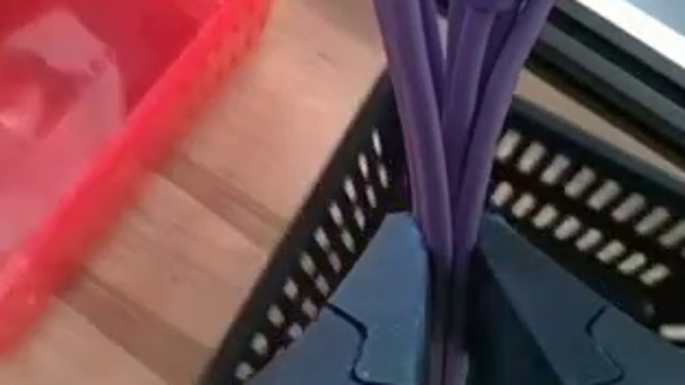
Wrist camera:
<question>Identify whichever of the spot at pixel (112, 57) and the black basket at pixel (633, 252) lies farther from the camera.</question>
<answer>the spot at pixel (112, 57)</answer>
